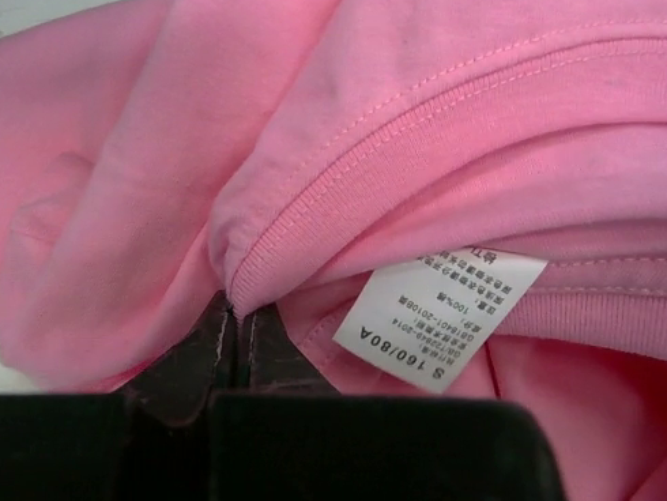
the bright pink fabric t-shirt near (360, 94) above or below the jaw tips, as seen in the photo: Above.
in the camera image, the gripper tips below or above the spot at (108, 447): Above.
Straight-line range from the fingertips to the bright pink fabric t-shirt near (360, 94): 6.7 cm.
